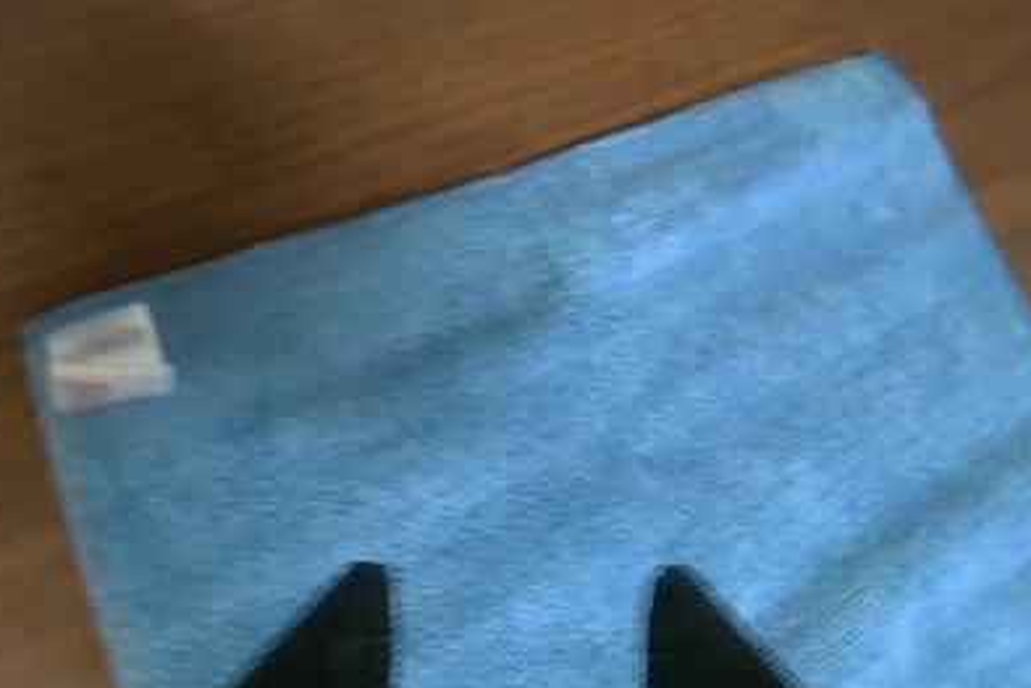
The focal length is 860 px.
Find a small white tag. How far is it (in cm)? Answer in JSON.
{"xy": [106, 366], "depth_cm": 18.3}
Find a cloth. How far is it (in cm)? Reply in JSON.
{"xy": [667, 353], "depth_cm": 22.9}
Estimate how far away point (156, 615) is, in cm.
17.9
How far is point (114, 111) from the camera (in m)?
0.20
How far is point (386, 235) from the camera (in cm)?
21.3
